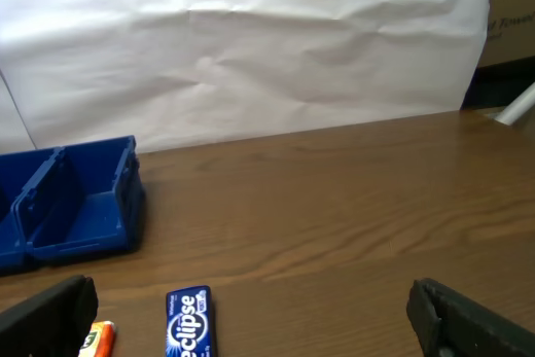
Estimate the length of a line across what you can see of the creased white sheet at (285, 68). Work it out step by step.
Actual size ≈ 80.2 cm
Edges: (2, 68), (473, 68)
Size in the image = 473 - 2 = 471 px
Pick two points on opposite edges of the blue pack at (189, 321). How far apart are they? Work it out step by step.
Actual size ≈ 3.6 cm
Edges: (167, 321), (212, 321)
Size in the image = 212 - 167 = 45 px
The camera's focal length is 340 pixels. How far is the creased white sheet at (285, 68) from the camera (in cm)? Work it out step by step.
Depth = focal length · actual size / size in the image = 340 · 80.2 / 471 = 57.9 cm
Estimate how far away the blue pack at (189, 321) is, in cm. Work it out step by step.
Depth = focal length · actual size / size in the image = 340 · 3.6 / 45 = 27.2 cm
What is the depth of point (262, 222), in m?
0.406
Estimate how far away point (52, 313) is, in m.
0.077
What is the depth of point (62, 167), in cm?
42.8
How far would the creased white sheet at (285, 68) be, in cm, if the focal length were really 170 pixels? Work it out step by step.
Depth = focal length · actual size / size in the image = 170 · 80.2 / 471 = 28.9 cm
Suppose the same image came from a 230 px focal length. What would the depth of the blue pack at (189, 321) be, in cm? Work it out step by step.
Depth = focal length · actual size / size in the image = 230 · 3.6 / 45 = 18.4 cm
